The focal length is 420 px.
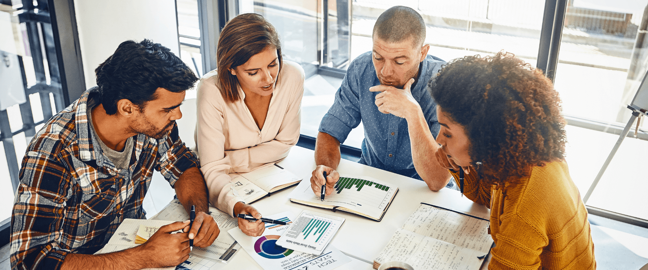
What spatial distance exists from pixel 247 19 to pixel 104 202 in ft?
3.06

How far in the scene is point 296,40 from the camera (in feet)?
12.2

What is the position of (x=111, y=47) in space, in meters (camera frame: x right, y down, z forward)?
(-1.38, -0.57, 2.72)

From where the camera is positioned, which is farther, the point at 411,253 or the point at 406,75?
the point at 406,75

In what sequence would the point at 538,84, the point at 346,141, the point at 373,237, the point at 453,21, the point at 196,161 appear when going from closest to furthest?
1. the point at 538,84
2. the point at 373,237
3. the point at 196,161
4. the point at 453,21
5. the point at 346,141

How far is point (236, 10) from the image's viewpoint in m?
3.54

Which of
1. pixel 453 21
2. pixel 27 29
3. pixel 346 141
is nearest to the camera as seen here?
pixel 27 29

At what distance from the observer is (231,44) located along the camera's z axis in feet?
5.91

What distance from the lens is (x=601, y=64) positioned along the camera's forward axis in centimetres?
267

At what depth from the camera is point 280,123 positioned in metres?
2.05

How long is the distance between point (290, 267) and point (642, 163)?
2666 mm

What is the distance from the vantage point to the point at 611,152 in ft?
8.14

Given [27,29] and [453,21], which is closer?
[27,29]

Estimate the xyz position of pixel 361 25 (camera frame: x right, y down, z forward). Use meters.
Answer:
(0.30, -0.87, 3.32)

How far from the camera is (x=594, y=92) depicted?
275cm

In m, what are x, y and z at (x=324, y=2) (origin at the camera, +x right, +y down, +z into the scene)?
(0.00, -1.08, 3.41)

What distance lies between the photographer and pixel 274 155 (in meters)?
1.96

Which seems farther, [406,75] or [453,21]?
[453,21]

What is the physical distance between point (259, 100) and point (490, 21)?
171 centimetres

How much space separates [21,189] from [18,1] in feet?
5.39

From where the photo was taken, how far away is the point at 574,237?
112 cm

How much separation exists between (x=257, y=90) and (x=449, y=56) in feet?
5.56

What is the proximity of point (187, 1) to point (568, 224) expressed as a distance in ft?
10.3
